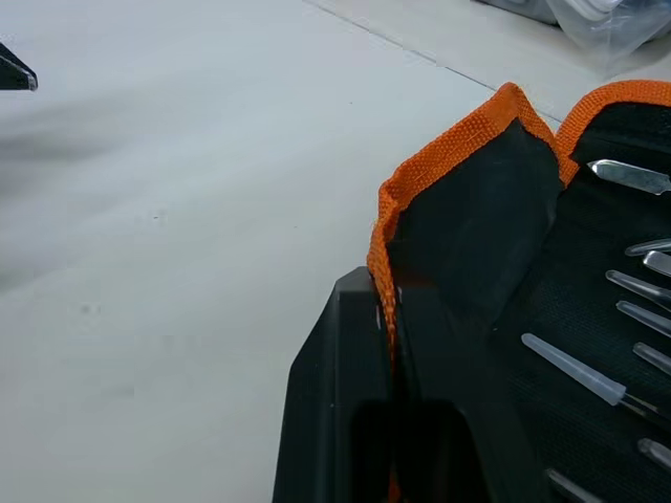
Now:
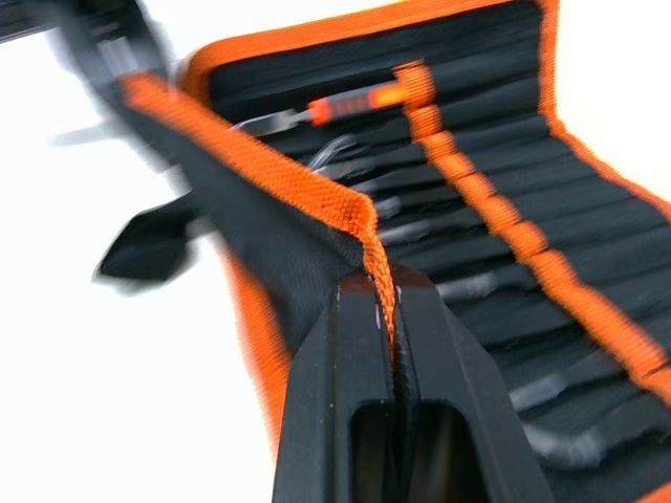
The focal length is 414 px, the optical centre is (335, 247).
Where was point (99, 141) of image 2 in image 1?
out of view
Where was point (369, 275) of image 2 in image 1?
on the gripper
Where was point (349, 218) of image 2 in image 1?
moved
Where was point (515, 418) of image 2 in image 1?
on the gripper
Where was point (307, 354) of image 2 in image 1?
on the gripper
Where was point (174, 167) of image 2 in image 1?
out of view
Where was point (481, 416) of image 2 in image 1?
on the gripper
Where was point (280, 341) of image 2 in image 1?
out of view
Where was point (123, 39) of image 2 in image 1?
out of view
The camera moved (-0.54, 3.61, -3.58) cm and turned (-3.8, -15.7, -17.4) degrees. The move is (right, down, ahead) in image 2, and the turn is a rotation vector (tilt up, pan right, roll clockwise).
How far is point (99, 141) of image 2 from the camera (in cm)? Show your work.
Match in image 1: out of view, so can't triangulate
Estimated depth ≈ 18.5 cm
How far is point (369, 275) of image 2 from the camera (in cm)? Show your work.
Match in image 1: it moves with the camera, so can't triangulate
Estimated depth ≈ 8.4 cm
